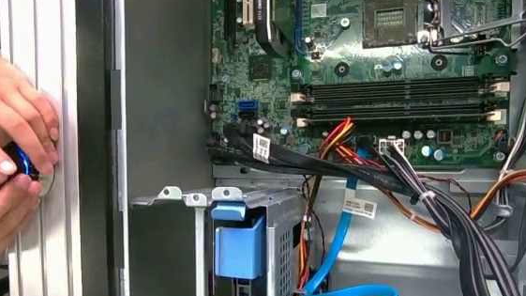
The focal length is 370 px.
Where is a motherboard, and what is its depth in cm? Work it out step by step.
Location: (377, 38)
Edges: (212, 59), (514, 59)
Apparent size = 514 − 212 = 302 px
Real size ≈ 24.3 cm
Depth = focal length × real size ÷ apparent size = 370 × 24.3 ÷ 302 = 29.8 cm
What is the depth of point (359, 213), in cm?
27.4
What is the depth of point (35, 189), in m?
0.407
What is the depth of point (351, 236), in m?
0.331
